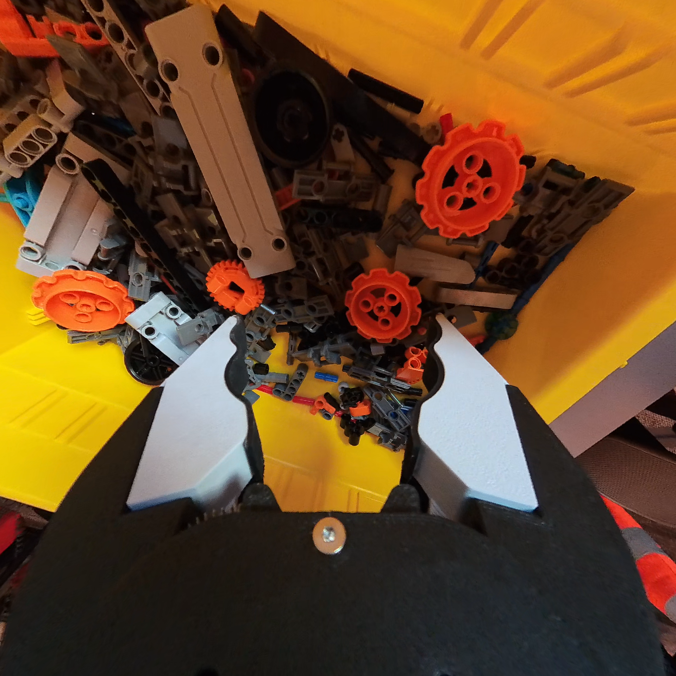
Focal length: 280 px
Point (178,110) has a depth from the camera of 0.105 m.
Point (404,401) is more remote from the camera than point (204,47) by 0.100 m.
The range from the camera to point (4,474) is 0.130 m.
